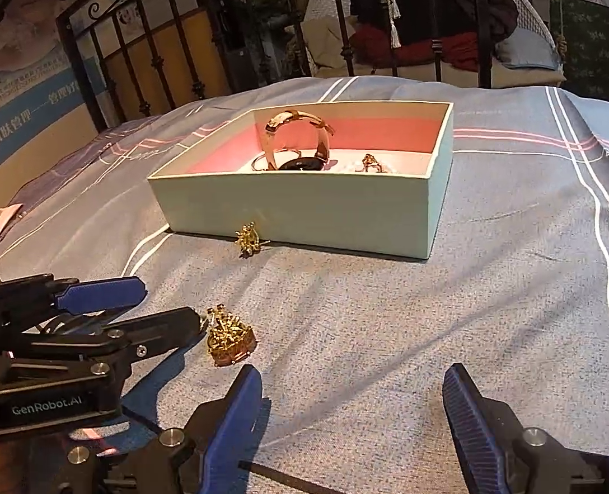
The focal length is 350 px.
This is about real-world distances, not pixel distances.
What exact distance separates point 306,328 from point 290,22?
2271mm

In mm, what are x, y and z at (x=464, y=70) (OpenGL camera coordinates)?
(579, 694, -1086)

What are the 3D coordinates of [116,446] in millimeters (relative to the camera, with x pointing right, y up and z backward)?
(-88, -85, -118)

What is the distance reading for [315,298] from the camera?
168 millimetres

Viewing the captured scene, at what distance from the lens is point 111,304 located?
18.7 cm

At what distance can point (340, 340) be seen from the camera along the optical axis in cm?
14.5

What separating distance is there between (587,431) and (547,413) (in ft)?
0.061

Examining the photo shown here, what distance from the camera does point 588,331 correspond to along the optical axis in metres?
0.106

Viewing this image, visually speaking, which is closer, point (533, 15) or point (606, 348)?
point (606, 348)

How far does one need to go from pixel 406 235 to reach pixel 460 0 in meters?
1.591

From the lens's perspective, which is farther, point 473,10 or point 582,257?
point 473,10

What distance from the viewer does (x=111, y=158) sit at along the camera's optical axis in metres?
0.543

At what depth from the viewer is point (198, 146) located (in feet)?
0.915

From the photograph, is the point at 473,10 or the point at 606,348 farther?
the point at 473,10

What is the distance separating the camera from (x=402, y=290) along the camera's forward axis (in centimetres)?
15.9

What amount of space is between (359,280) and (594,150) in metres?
0.263

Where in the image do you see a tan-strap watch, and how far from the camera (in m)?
(296, 142), 0.337 m

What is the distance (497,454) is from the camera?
0.188 feet
